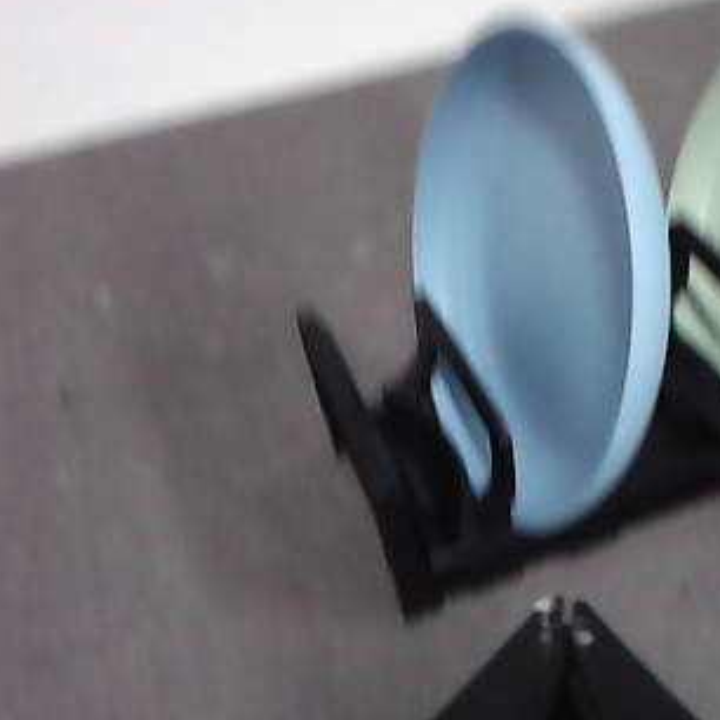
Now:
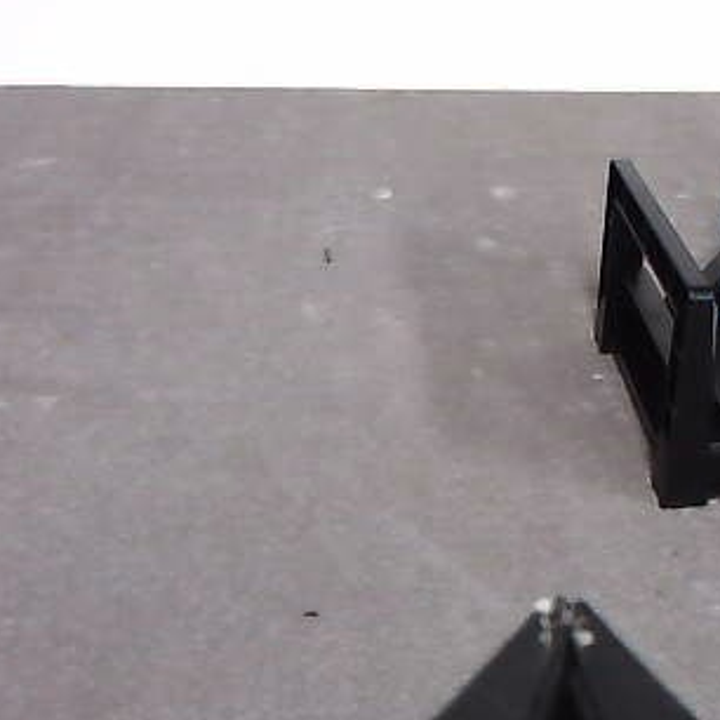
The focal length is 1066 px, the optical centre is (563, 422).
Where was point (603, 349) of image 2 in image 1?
[339, 454]
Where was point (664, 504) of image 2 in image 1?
[408, 617]
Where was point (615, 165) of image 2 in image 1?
[299, 310]
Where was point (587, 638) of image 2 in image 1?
on the gripper
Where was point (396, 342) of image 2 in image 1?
[152, 495]
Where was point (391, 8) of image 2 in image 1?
[59, 64]
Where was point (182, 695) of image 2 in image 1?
out of view
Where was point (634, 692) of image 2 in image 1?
on the gripper
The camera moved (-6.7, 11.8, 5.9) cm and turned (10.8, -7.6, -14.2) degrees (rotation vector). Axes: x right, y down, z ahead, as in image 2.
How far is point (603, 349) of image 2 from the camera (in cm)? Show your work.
Same point in image 1: (339, 454)
Lens distortion: small
Without the rotation = (339, 454) rotated by (-10.8, 7.6, 14.2) degrees = (454, 615)
Disparity in y = 615 - 349 = 266 px
Pixels from centre = 615 - 422 = 193 px
Depth = (focal length * move down - pixels from centre * move ahead) / disparity = (1066 * 11.8 - 193 * 5.9) / 266 = (12578.8 - 1138.7) / 266 = 11440.1 / 266 = 43.0 cm
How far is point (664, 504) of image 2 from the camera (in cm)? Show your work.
Same point in image 1: (408, 617)
Lens distortion: small
Without the rotation = (408, 617) rotated by (-10.8, 7.6, 14.2) degrees = (475, 800)
Disparity in y = 800 - 504 = 296 px
Pixels from centre = 800 - 422 = 378 px
Depth = (focal length * move down - pixels from centre * move ahead) / disparity = (1066 * 11.8 - 378 * 5.9) / 296 = (12578.8 - 2230.2) / 296 = 10348.6 / 296 = 35.0 cm
